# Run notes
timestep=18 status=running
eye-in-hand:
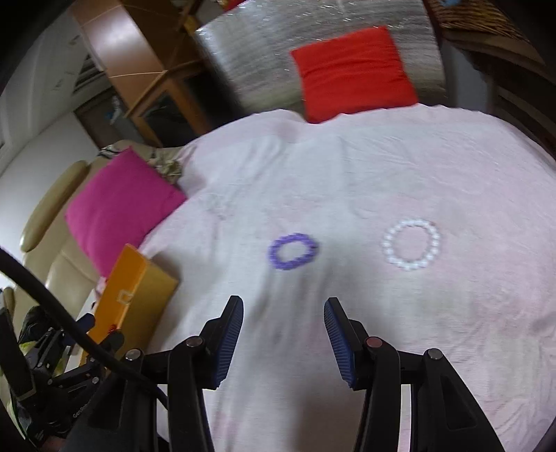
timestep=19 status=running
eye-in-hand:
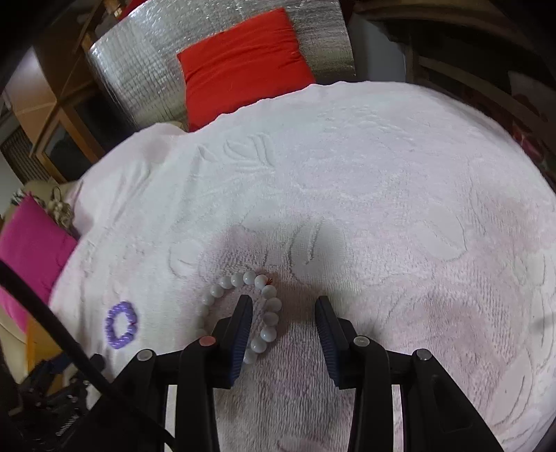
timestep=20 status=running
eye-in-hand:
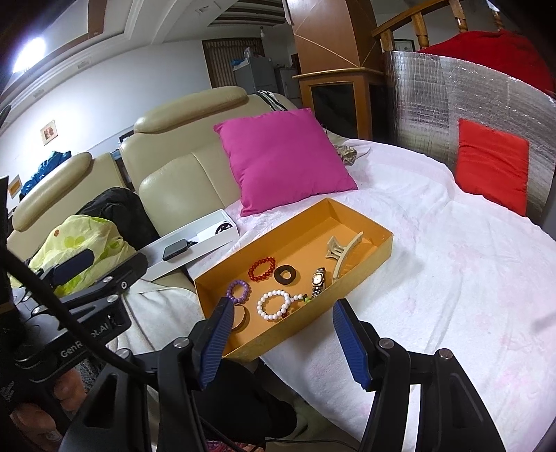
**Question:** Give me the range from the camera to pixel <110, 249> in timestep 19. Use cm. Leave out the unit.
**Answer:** 25.5

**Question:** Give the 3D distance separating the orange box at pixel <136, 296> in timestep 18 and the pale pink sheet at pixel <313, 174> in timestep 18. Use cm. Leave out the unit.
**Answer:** 35.2

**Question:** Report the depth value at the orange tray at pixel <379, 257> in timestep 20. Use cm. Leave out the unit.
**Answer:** 36.6

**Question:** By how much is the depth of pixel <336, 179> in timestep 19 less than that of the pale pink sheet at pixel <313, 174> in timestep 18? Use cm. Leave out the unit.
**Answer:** 17.4

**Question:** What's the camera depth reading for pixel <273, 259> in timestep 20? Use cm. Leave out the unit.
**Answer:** 47.2

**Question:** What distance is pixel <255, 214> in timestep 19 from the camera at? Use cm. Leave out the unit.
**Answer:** 18.4

